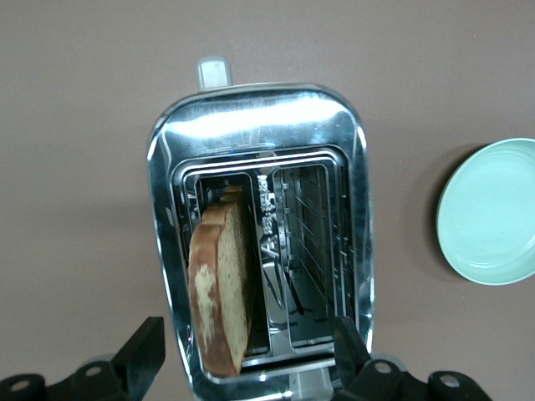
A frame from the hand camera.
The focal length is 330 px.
1. Compared with panning left, does panning the camera right carry less or more chance of the plate at (486, 217) blocking the middle of the view?
A) more B) less
A
2. Would the test x < width / 2 evaluate to true for the plate at (486, 217)?
A) no B) yes
A
